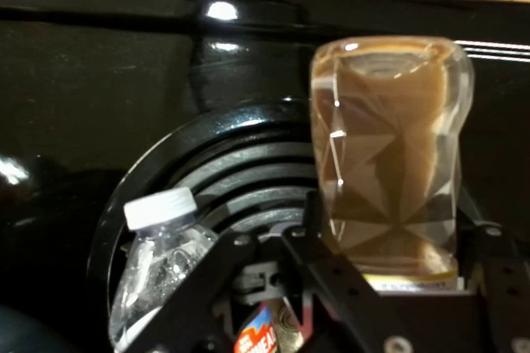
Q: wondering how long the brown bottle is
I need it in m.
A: Maybe 0.096 m.
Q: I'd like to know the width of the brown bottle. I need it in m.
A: Approximately 0.058 m.
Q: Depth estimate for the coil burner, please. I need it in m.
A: It's roughly 0.199 m from the lens.
